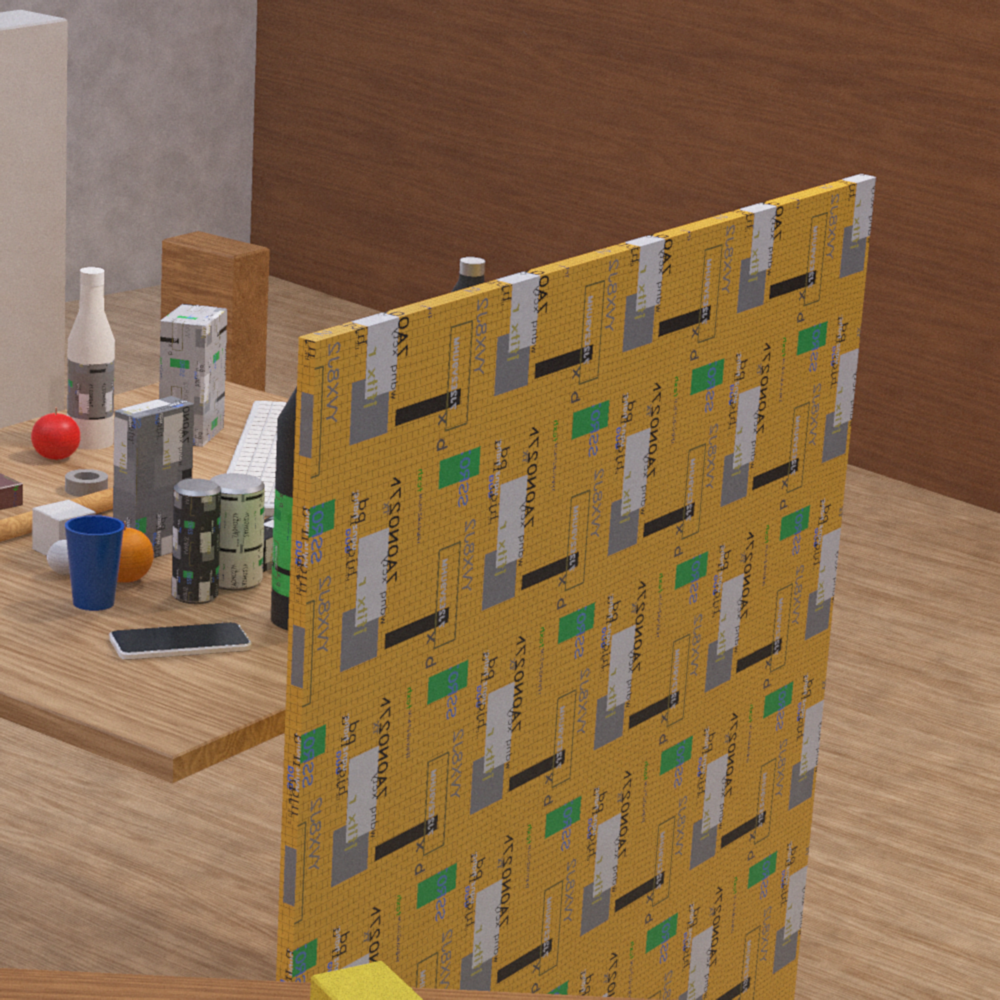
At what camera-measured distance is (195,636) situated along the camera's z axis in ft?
10.500

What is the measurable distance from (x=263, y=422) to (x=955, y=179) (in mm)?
2520

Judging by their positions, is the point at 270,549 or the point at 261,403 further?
the point at 261,403

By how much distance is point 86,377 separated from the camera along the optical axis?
3.787 meters

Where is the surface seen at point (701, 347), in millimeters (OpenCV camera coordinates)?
(221, -167, 3230)

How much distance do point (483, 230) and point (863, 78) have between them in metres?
1.213

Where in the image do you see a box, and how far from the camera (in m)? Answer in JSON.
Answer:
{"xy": [195, 364], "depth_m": 3.819}

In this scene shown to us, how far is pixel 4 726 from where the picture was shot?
188.88 inches

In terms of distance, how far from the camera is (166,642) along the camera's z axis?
3179 millimetres

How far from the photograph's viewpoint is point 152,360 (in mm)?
6828

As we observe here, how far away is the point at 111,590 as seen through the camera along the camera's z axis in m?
3.280

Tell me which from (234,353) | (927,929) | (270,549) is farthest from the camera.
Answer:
(234,353)

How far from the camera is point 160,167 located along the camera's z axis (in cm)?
736.7

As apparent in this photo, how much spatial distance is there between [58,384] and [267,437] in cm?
210.2

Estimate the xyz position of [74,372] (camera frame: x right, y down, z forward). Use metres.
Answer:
(-0.547, -0.164, 3.791)

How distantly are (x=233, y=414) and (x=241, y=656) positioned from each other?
2.862 ft

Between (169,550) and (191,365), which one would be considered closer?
(169,550)

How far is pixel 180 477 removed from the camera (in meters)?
3.447
